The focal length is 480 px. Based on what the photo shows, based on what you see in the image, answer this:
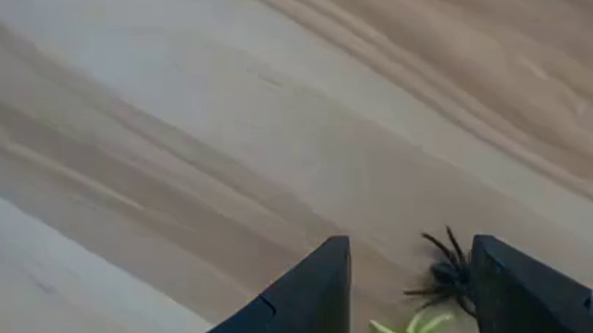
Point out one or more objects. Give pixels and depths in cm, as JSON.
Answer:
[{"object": "black spider", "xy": [448, 275], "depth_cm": 15.4}]

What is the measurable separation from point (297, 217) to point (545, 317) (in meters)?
0.11

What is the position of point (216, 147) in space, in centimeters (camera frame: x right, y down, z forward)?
(-2.7, -0.7, 17.2)

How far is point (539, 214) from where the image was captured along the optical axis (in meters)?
0.15

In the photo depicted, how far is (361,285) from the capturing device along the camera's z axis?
0.16m

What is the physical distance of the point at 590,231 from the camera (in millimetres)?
144

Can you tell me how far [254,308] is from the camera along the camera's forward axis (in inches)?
2.78

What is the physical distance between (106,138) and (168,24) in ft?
0.15

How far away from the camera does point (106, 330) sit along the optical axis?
0.587ft

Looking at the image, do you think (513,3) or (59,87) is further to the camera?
(59,87)

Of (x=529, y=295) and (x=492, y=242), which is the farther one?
(x=492, y=242)

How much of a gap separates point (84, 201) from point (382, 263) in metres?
0.11

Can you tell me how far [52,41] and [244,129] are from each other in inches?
3.05

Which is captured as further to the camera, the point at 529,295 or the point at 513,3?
the point at 513,3

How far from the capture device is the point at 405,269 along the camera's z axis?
6.19 inches

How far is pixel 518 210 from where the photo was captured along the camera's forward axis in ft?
0.49

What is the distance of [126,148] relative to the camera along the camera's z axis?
17.9 cm

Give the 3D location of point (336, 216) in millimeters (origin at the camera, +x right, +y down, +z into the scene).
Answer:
(14, 17, 163)
